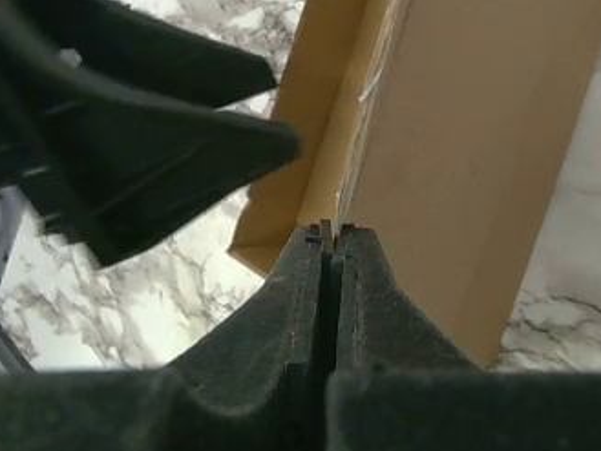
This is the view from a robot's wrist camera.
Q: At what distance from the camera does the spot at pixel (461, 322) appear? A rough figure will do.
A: 13 inches.
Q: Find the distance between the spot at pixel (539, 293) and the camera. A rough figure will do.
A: 16 inches.
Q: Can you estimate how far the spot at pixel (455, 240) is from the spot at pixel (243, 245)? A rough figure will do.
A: 9 inches.
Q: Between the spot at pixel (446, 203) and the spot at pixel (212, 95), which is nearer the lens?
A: The spot at pixel (446, 203).
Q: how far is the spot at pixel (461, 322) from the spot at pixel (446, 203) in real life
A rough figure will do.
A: 4 inches.
